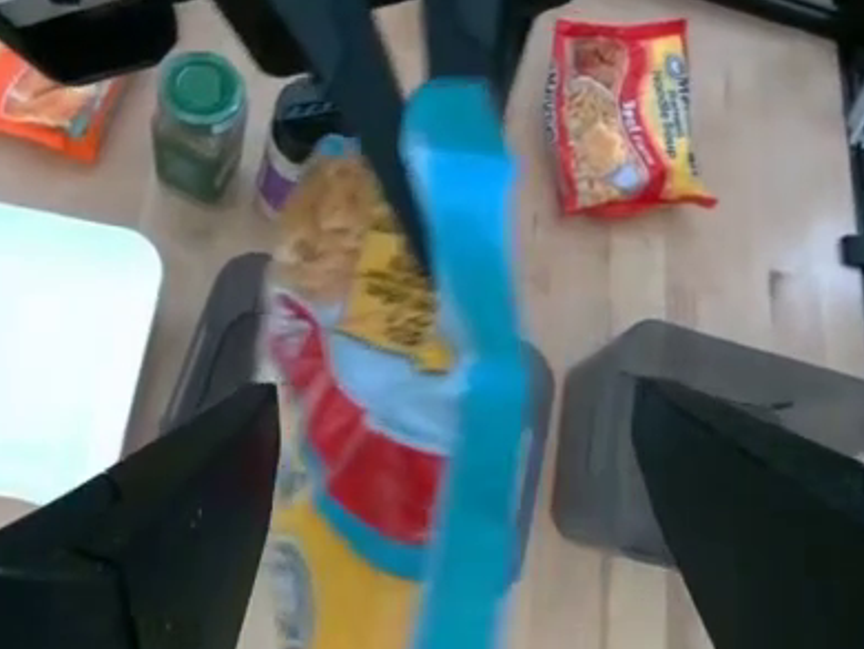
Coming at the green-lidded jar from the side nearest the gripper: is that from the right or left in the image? right
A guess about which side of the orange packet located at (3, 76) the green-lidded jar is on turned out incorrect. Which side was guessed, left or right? left
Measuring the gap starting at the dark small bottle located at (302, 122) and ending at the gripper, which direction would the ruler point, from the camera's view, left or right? right
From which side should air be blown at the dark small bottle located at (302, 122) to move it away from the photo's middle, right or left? right
